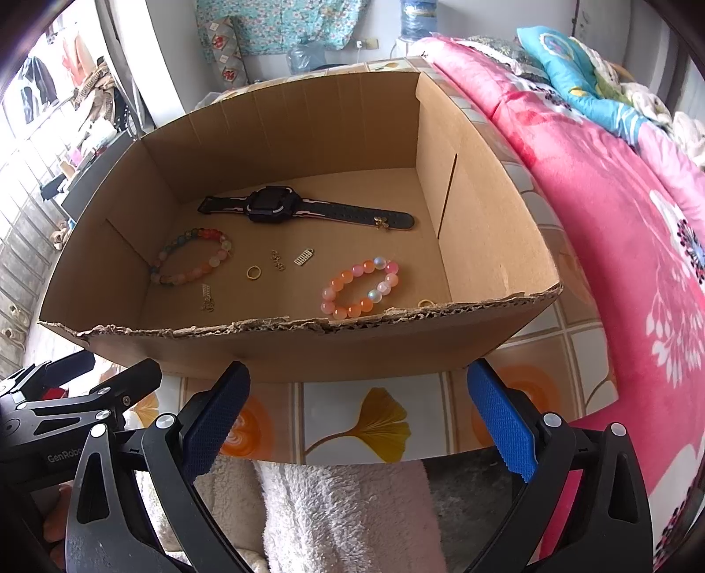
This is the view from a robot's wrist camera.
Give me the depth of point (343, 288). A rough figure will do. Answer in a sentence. Looking through the camera, point (343, 288) is about 20 cm away.
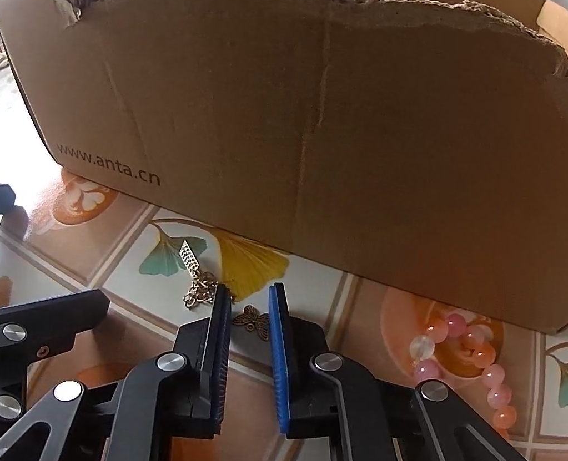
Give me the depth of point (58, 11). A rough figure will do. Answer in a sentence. Looking through the camera, point (58, 11) is about 11 cm away.
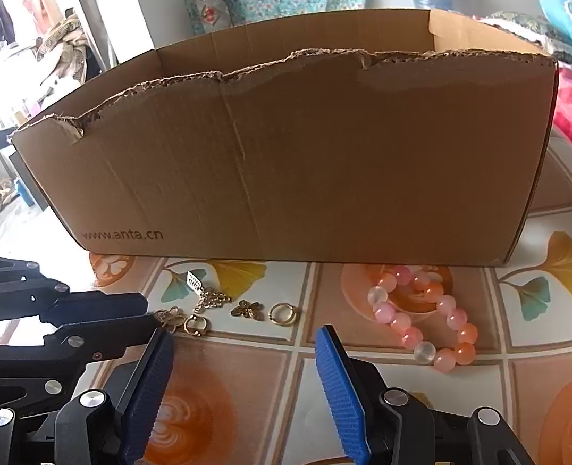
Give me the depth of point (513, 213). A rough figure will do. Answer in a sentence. Looking through the camera, point (513, 213) is about 17 cm away.
